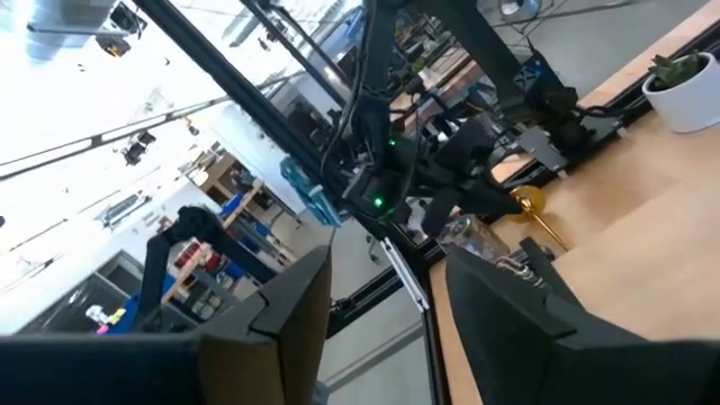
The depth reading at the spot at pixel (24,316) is 12.2 ft.
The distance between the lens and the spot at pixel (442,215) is 1.5 ft.
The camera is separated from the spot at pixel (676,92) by 1.5 ft.
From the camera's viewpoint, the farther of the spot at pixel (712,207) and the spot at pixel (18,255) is the spot at pixel (18,255).
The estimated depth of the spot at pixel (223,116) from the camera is 15.7 ft.
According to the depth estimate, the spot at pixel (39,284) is 12.6 ft from the camera.
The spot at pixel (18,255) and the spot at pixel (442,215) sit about 16.3 ft from each other.
